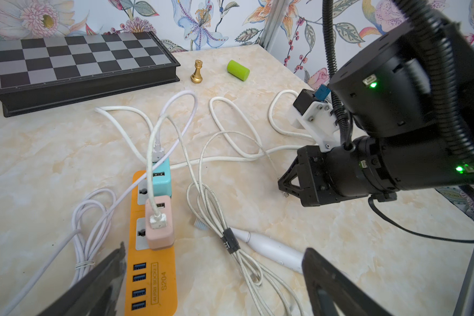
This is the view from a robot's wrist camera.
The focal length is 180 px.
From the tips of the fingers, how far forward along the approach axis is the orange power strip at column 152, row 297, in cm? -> 3.7 centimeters
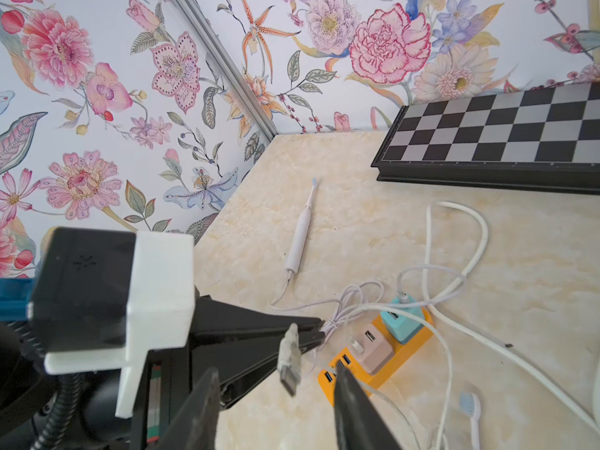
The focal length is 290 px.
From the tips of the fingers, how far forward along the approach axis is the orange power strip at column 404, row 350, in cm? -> 18.2 centimeters
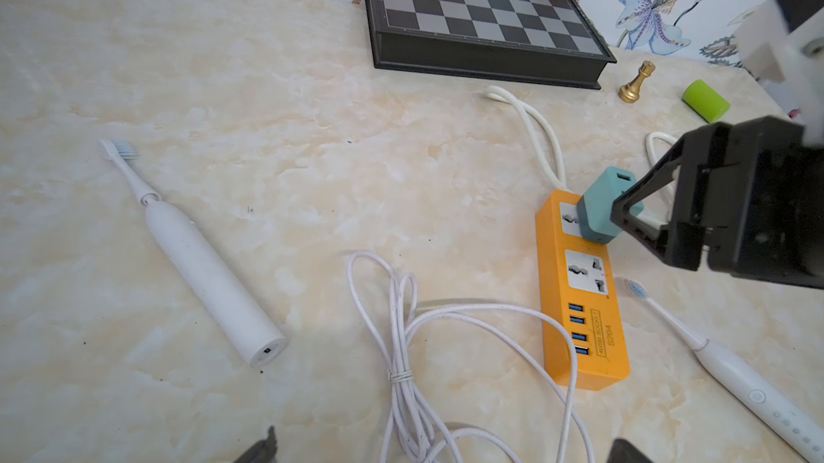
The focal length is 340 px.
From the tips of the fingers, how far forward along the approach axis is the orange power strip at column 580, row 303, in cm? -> 15.2 centimeters
